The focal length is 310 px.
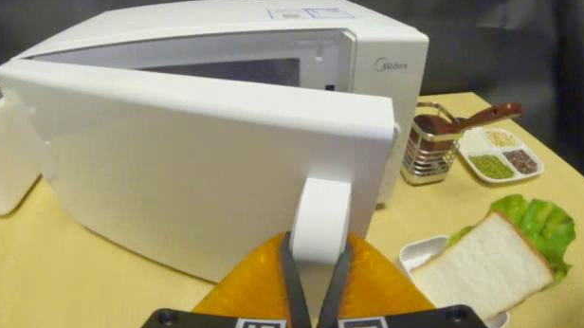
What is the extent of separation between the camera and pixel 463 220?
1.311 feet

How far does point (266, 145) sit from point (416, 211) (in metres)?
0.353

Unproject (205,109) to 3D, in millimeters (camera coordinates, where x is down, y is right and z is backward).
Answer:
(-28, -41, -136)

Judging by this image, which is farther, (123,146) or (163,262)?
(163,262)

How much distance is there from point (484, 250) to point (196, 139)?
0.266m

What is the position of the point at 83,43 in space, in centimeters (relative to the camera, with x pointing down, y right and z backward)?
(-11.7, -20.5, -22.0)

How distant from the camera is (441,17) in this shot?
0.590 meters

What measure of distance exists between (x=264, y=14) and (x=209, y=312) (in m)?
0.303

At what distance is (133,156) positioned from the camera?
17.5 cm

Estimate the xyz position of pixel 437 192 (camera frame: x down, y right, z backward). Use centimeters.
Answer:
(6.2, 23.0, -44.9)

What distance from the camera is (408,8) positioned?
57.1cm

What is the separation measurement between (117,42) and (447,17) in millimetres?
719

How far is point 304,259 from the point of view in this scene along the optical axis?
12.6 centimetres

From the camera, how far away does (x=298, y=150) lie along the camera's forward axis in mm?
139

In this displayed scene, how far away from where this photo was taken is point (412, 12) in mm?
580

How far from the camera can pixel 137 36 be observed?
0.230 metres

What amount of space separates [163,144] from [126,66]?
145 millimetres

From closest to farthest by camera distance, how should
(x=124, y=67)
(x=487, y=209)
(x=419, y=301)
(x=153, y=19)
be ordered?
1. (x=419, y=301)
2. (x=124, y=67)
3. (x=153, y=19)
4. (x=487, y=209)

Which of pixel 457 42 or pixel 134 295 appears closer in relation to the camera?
pixel 134 295

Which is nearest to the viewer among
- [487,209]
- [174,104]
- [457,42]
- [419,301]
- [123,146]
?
[419,301]

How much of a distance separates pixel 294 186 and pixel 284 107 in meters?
0.048

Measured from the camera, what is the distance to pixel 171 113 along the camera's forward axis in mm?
142
